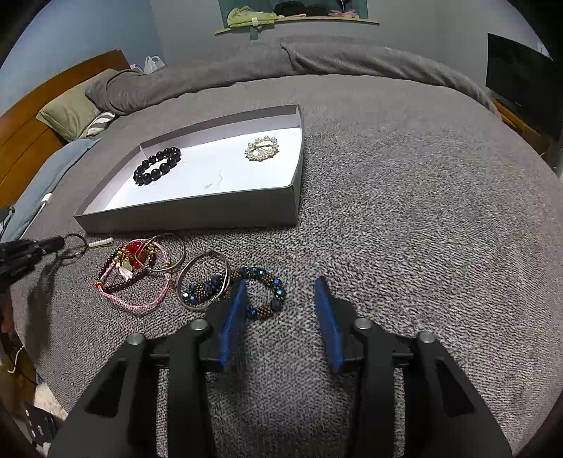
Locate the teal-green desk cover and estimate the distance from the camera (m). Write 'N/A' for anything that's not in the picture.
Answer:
N/A
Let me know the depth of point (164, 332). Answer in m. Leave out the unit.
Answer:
0.121
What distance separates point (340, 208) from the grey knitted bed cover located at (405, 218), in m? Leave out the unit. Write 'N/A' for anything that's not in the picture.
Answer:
0.054
